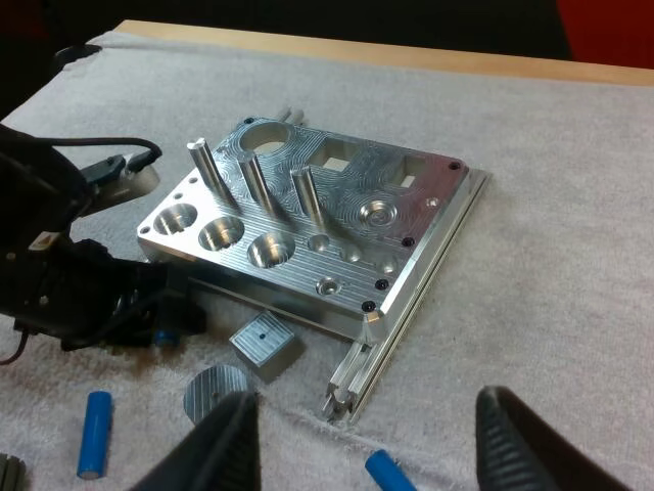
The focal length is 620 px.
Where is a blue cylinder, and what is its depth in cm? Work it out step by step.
Position in the image: (92, 460)
Endpoints: (83, 433), (107, 437)
Apparent size = √((107 - 83)² + (437 - 433)²) = 24 px
Physical size ≈ 1.8 cm
Depth = focal length · physical size / apparent size = 620 · 1.8 / 24 = 46.5 cm
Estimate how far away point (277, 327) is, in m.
0.49
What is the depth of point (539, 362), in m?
0.46
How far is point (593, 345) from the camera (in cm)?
46.6
